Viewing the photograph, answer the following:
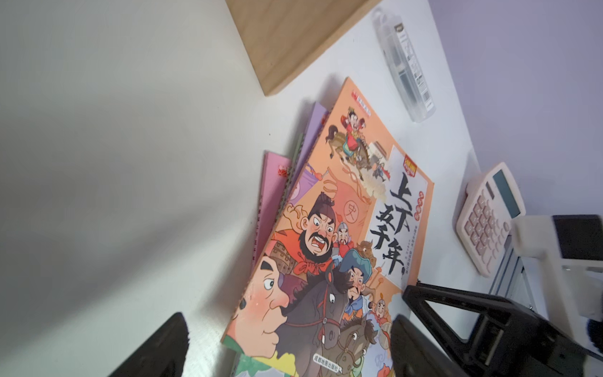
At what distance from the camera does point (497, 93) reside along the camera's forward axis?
0.444 metres

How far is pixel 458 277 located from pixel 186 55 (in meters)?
0.409

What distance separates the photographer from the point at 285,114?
0.694 feet

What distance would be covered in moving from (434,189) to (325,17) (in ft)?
0.915

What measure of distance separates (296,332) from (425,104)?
307 millimetres

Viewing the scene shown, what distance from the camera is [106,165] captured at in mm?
131

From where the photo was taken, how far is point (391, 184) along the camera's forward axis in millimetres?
268

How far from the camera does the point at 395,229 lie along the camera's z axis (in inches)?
10.31

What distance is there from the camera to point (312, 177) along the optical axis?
0.202 meters

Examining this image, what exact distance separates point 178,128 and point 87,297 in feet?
0.338

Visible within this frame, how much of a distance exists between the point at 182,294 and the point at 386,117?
0.278m

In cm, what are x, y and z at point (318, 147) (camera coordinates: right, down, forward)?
(1.5, -3.4, 21.0)

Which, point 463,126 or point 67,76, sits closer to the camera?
point 67,76

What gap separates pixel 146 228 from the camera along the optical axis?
0.456 feet

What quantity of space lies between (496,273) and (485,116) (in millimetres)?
266

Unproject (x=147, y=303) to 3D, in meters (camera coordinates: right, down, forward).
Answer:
(-0.089, 0.062, 0.134)

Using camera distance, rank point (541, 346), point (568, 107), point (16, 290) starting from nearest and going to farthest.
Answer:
point (16, 290), point (541, 346), point (568, 107)

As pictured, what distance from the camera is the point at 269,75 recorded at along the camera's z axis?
0.192 meters

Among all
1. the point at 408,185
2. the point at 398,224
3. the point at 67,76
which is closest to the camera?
the point at 67,76

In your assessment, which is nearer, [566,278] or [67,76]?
[67,76]

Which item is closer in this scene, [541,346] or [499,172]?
[541,346]

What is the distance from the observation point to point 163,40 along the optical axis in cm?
15.9

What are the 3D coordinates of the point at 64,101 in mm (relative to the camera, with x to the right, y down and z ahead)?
(-130, -45, 124)
